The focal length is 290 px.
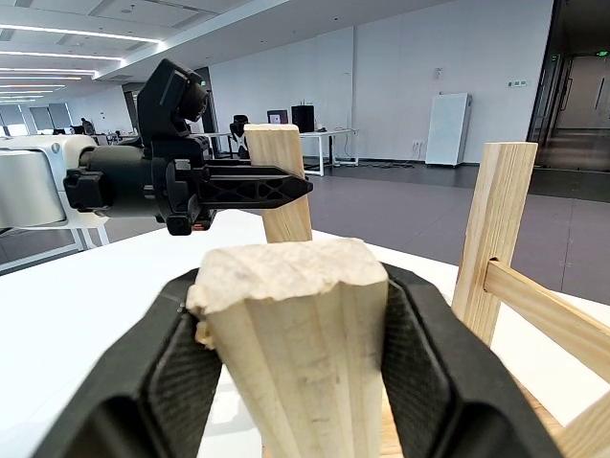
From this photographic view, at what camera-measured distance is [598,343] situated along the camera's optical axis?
0.460 feet

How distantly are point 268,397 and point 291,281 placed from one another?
0.120 ft

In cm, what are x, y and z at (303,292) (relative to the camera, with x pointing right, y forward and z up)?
(0.0, 6.6, -1.5)

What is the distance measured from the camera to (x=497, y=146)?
0.19m

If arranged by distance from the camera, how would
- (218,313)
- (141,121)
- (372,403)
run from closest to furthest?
(218,313)
(372,403)
(141,121)

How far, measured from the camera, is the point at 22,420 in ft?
0.83

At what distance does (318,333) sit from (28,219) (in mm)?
211

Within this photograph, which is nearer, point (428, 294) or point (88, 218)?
point (428, 294)

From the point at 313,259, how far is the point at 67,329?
0.46 m

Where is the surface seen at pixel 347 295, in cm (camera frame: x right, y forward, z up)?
(1.0, 6.8, -1.6)

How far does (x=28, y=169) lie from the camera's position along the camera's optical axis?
176mm

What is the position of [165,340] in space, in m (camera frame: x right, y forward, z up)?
(-0.028, 0.057, -0.022)

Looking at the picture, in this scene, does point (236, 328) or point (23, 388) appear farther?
point (23, 388)

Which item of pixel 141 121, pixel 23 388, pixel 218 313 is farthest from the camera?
pixel 23 388

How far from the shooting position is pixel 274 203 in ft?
0.65

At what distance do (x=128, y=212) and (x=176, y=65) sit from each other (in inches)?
3.72

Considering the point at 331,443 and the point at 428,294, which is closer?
the point at 428,294

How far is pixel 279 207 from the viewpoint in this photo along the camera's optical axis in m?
0.21

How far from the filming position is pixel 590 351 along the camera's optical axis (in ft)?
0.47

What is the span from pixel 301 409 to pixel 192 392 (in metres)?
0.04

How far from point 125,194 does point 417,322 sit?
0.629ft

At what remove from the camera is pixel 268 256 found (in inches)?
3.04

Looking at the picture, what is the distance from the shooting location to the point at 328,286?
0.220ft
